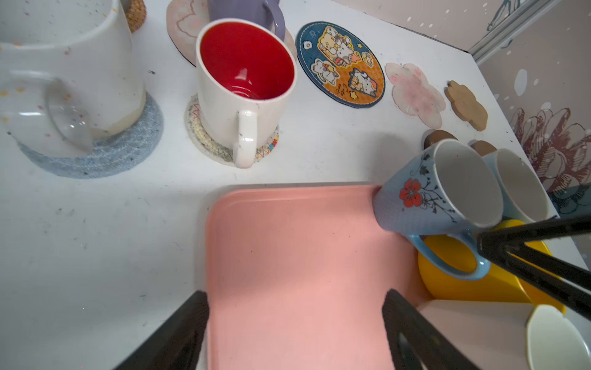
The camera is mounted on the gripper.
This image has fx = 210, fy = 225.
- If an editor dragged the two together until they overlapped, respecting occlusion by depth, which of the speckled white mug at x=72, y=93 or the yellow cup would get covered?
- The yellow cup.
- With x increasing rightward in the image, would sorting the list [the yellow cup, the speckled white mug] by ascending x leave it unchanged?
- No.
- A helper must lay a rope straight from the camera to one object. Which requires the longest rope, the speckled white mug or the yellow cup?
- The yellow cup.
- A speaker who always confuses left and right asks for 'the right one' of the speckled white mug and the yellow cup in this picture. Which do they actually want, the speckled white mug or the yellow cup?
- The speckled white mug.
